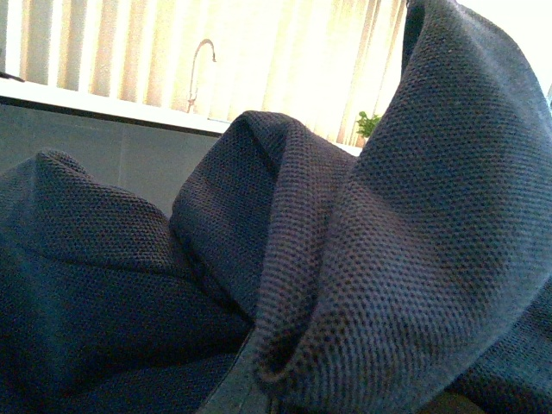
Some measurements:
far object the clothes @ [362, 258] vs the point at [166, 247]: the point at [166, 247]
far object the point at [499, 212] vs the point at [107, 339]: the point at [107, 339]
far object the point at [506, 149] vs the point at [221, 329]: the point at [221, 329]
lens-to-point at [279, 208] distance: 6.6 cm
camera range to the point at [109, 341]: 8.2 cm
true distance the point at [166, 247] to the clothes @ [362, 258]: 4.8 cm
spatial distance the point at [109, 341] to the point at [279, 208]: 5.4 cm
